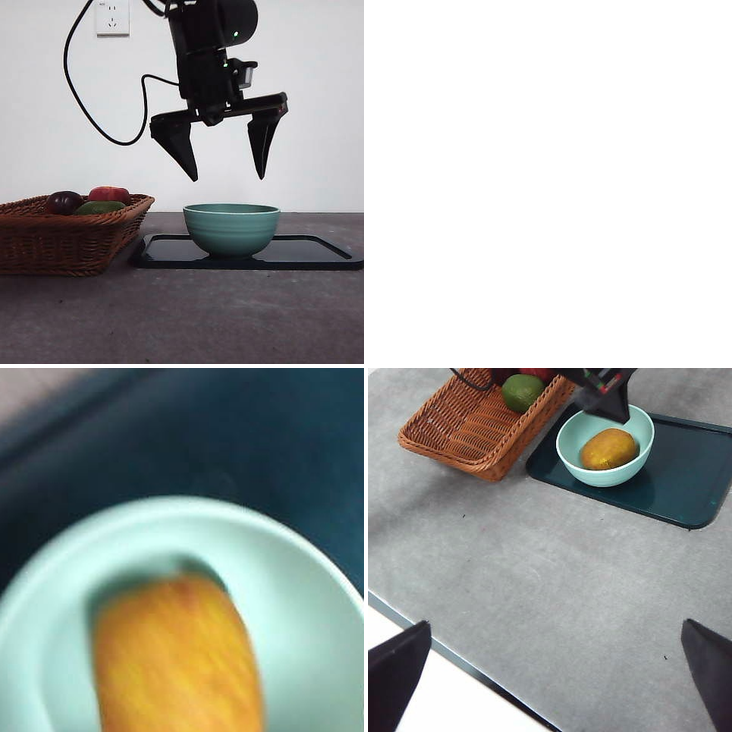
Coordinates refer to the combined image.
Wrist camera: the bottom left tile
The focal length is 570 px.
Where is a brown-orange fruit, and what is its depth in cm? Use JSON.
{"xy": [178, 689], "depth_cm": 18.1}
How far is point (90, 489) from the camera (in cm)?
22.7
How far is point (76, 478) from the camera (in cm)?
22.7
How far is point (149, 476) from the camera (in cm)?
22.8
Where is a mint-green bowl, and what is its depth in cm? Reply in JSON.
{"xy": [318, 609], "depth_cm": 18.4}
